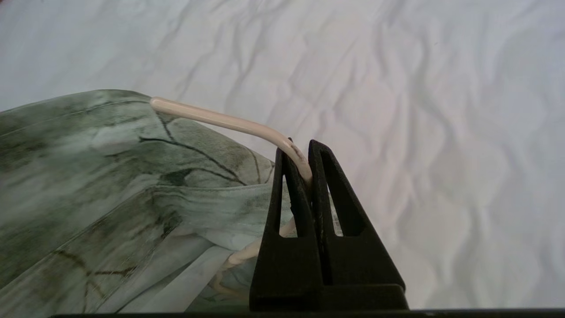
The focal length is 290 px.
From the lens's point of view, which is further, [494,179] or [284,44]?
[284,44]

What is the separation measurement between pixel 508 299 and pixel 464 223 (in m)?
0.073

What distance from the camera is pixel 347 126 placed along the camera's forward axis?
1.004ft

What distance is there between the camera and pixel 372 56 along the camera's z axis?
311 mm

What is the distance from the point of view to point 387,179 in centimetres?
28.7

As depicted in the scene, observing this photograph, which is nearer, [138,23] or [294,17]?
[294,17]

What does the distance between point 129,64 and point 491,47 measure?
1.405 ft

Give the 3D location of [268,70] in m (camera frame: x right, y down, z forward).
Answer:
(-0.018, -0.107, 0.337)

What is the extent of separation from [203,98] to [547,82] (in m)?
0.359

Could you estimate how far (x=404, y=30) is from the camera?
0.998 feet

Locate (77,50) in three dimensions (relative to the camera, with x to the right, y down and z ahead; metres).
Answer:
(-0.295, -0.158, 0.404)

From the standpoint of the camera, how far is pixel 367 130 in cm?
30.0

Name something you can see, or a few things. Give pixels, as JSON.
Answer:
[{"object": "cream wire hanger", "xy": [212, 117]}]

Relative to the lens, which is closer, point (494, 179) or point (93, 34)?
point (494, 179)

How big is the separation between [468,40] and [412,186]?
0.160 m

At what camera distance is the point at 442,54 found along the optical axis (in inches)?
11.44

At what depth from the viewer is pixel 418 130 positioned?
0.286 metres

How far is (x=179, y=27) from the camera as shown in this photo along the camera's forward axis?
37.0cm
